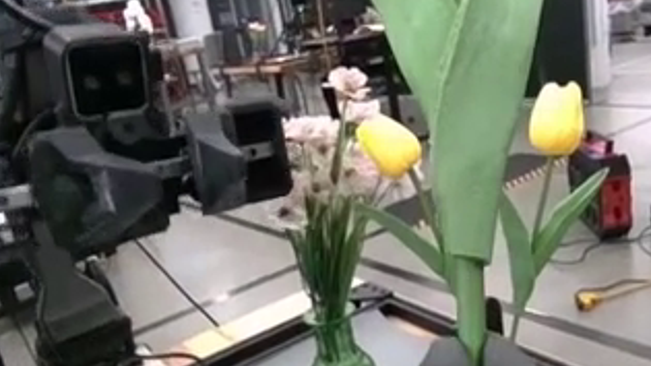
Operator: Report the depth value at the surface at (540, 296). Give it in centimeters. Just the number.
Robot: 277.4
Operator: Tell me the distance from the camera to the surface at (133, 156). Give it in centimeters. Just the number.
Robot: 40.4
Operator: Going by depth from the camera, is the surface at (453, 32) the nearer one relative to the surface at (54, 288)? (Y/N)
Robot: Y.
Operator: By how much does the camera's distance to the surface at (573, 189) exceed its distance to the surface at (497, 112)? Give it in centimeters. Just the number.
Robot: 342.2
Operator: Check whether the distance from the camera to the surface at (424, 313) exceeds 42 cm. (Y/N)
Robot: Y.
